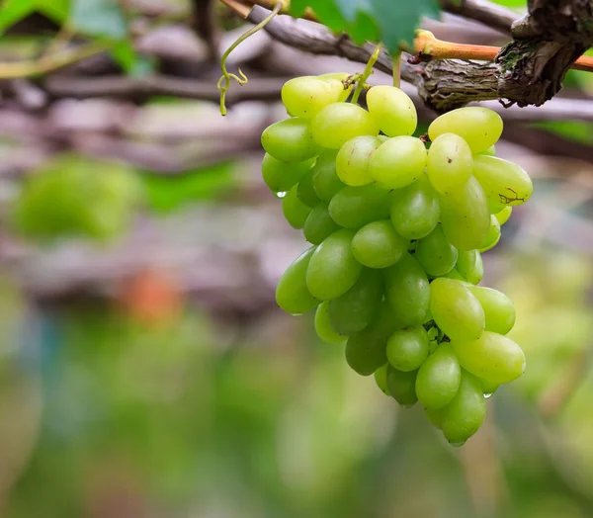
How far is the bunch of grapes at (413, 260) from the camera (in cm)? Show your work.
Edge pixels: (457, 108), (457, 446)
Physical span ≈ 12.9 cm
Apparent span = 446 - 108 = 338 px
Focal length ≈ 3300 px
Depth = focal length * physical span / apparent span = 3300 * 12.9 / 338 = 125.9 cm
